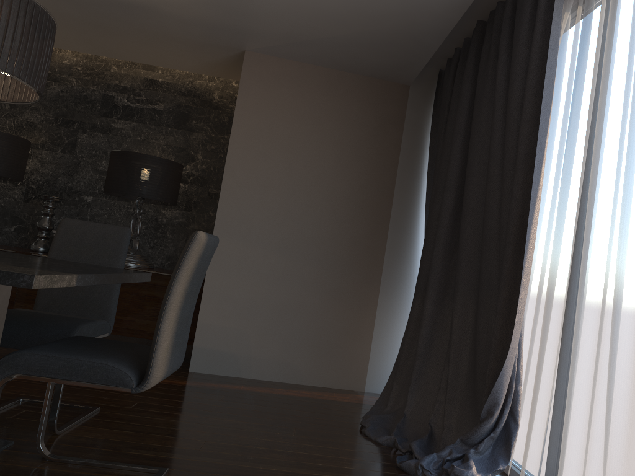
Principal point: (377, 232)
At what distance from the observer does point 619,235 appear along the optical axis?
2064 mm

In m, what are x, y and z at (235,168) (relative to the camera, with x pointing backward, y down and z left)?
(-4.20, -0.49, 1.09)

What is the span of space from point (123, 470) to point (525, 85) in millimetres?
2555

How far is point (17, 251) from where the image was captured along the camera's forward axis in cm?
424

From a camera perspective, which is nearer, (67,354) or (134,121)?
(67,354)

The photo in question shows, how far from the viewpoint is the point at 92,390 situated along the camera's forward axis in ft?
10.4

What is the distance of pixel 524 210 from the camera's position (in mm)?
2658

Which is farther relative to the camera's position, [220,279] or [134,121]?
[134,121]

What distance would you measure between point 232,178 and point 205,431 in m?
2.04

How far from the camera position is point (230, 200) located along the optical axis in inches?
165

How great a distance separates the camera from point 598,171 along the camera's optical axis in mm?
2309

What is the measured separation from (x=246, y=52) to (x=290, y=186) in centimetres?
110

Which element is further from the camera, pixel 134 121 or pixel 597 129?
pixel 134 121

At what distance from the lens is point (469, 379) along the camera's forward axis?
3009 millimetres

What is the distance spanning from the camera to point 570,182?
2548mm

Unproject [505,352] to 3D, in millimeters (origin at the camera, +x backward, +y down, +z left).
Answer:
(-2658, 584, -621)

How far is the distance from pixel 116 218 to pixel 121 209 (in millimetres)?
88

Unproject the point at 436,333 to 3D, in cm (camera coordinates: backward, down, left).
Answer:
(-337, 63, -37)

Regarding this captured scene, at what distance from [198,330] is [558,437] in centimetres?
274

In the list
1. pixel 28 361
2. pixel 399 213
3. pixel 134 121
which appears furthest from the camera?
pixel 134 121

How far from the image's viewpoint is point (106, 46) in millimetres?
4642

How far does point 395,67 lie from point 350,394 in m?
2.51

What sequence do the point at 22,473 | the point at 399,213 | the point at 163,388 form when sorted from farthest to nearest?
1. the point at 399,213
2. the point at 163,388
3. the point at 22,473
